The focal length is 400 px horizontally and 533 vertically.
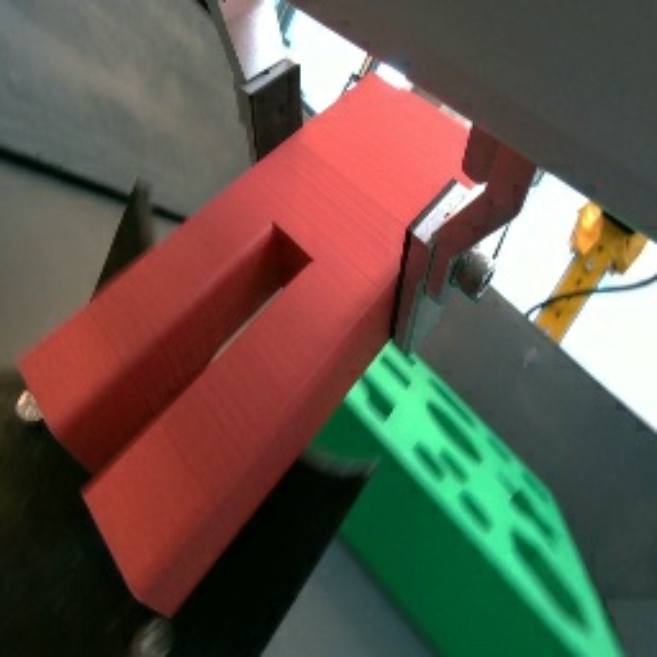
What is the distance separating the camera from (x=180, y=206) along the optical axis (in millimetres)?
403

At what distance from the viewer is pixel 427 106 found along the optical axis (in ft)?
0.505

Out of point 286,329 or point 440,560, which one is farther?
point 440,560

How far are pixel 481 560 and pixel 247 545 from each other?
13.0 cm

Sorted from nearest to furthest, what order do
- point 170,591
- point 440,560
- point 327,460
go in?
point 170,591 → point 327,460 → point 440,560

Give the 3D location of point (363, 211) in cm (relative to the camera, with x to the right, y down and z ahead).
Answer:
(1.4, -2.8, 13.0)

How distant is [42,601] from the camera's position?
10.7 centimetres

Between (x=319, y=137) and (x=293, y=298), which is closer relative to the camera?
(x=293, y=298)

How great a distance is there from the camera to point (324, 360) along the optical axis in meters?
0.108

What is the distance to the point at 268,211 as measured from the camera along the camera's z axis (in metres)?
0.132

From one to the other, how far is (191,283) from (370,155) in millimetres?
71

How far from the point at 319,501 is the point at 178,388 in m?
0.053

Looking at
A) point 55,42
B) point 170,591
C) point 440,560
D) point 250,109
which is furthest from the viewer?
point 55,42

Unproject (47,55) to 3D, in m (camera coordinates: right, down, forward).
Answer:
(-0.205, -0.154, 0.297)

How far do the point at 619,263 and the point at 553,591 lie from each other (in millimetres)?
404

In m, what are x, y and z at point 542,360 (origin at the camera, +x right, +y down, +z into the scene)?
(0.270, 0.029, 0.484)

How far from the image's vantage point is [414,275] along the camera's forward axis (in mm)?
116

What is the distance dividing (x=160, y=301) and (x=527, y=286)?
1854 millimetres

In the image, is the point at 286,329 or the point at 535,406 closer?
the point at 286,329

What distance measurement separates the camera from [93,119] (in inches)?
12.78

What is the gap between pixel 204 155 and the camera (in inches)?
17.52

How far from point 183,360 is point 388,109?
0.103 m

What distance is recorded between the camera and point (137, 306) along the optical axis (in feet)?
0.392
